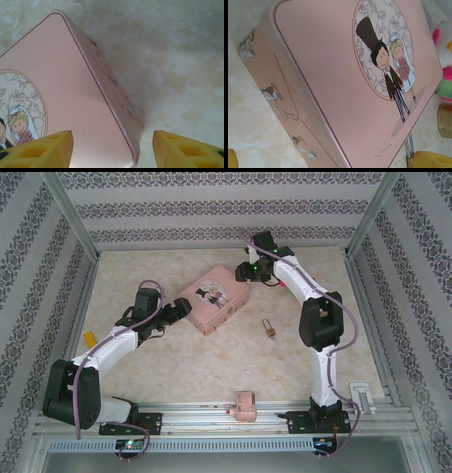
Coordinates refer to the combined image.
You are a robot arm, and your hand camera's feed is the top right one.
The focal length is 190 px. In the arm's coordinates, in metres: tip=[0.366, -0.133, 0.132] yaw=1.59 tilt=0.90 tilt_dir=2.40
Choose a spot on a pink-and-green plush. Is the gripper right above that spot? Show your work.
Pink-and-green plush: pixel (450, 71)
Going straight down, the gripper lands at: (245, 138)
Error right in the picture ≈ 0.408 m
Error up in the picture ≈ 0.125 m
Picture right, in the arm's axes = (cos(yaw), sin(yaw)) = (cos(1.59), sin(1.59)) = (-0.019, 1.000)
Picture up, in the arm's axes = (-sin(yaw), cos(yaw)) = (-1.000, -0.019)
Move = error right × picture right + error up × picture up = 0.408 × (-0.019, 1.000) + 0.125 × (-1.000, -0.019) = (-0.133, 0.406) m
New position = tip + move = (0.366, -0.133) + (-0.133, 0.406) = (0.233, 0.273) m
Distance to move = √((-0.133)² + 0.406²) = 0.427 m
Lined up (within 0.02 m)? 0.427 ≥ 0.02, so no
